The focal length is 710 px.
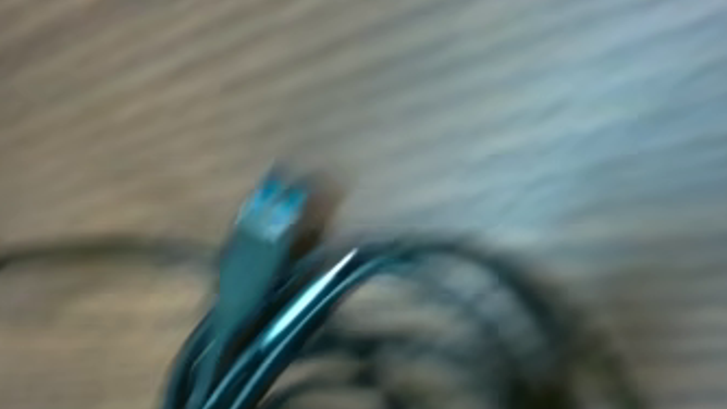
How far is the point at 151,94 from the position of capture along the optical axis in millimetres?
211

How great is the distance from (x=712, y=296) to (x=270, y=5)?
13.6cm

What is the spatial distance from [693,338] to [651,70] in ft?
0.206

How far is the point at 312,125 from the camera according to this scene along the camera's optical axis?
0.194 m

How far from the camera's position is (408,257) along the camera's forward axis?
0.604ft

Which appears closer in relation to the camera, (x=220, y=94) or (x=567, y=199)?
(x=567, y=199)

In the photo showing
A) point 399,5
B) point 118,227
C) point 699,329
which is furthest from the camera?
point 118,227

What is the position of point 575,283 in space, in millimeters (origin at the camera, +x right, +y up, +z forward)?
(51, -19, 170)

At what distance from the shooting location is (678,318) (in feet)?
0.534

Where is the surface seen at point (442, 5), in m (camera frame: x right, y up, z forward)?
(0.020, 0.050, 0.185)

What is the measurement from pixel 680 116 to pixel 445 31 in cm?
6.0

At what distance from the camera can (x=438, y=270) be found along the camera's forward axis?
7.14 inches

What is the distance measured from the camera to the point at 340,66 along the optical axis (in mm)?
192

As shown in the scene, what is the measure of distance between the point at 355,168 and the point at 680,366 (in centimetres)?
9.3

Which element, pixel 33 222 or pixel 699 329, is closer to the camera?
pixel 699 329

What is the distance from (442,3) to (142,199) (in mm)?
102

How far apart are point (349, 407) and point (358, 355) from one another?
0.048 ft

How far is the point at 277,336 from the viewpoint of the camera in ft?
0.625

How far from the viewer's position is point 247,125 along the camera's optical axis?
200 millimetres

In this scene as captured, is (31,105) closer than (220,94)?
No

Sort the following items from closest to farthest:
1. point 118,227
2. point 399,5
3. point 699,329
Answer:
1. point 699,329
2. point 399,5
3. point 118,227

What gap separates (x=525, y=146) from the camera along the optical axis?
6.93 inches

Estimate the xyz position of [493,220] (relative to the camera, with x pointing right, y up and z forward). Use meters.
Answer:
(0.032, -0.004, 0.178)
